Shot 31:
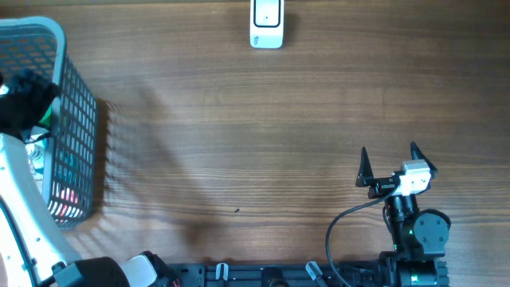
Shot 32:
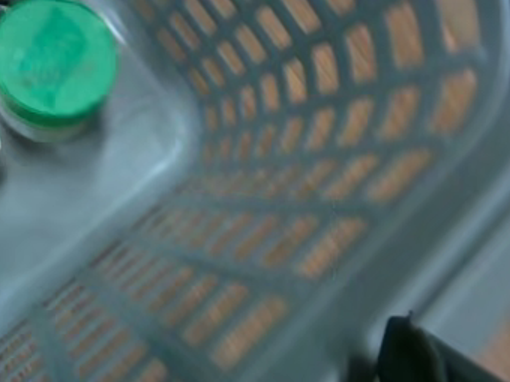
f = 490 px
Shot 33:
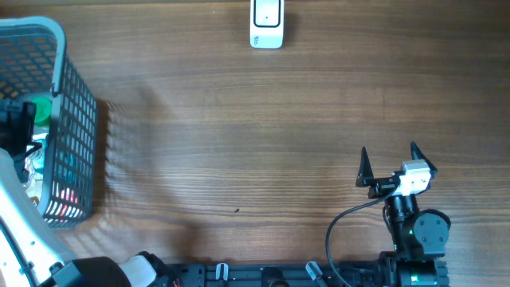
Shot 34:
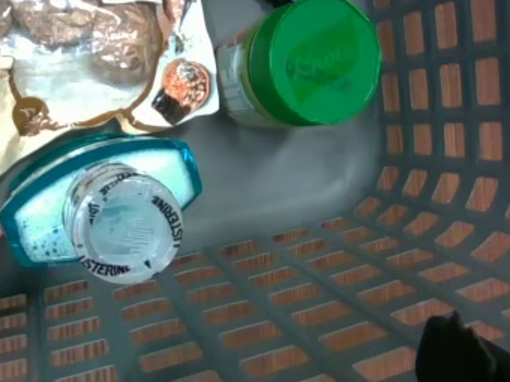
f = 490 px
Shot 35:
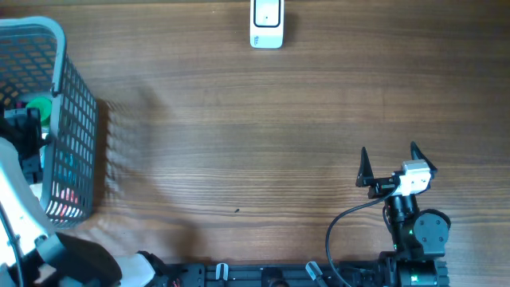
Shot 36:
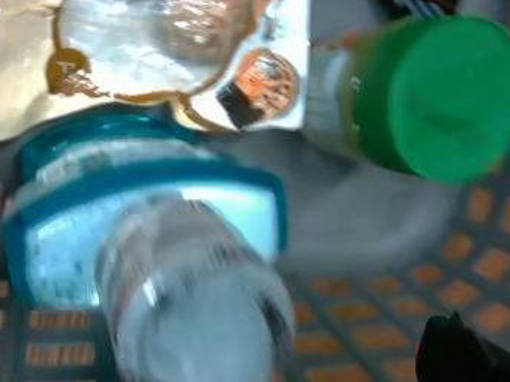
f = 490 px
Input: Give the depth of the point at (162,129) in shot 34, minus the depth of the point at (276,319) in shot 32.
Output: 13.5cm
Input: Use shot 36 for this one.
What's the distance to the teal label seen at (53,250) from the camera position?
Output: 10.7cm
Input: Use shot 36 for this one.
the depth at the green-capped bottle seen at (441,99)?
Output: 19.9cm
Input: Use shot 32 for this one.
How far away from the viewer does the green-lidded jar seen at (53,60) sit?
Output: 23.4cm
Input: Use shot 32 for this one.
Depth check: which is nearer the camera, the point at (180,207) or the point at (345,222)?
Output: The point at (345,222)
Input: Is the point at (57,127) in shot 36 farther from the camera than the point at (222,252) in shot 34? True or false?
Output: False
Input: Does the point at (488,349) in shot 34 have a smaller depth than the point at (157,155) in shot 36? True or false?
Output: True
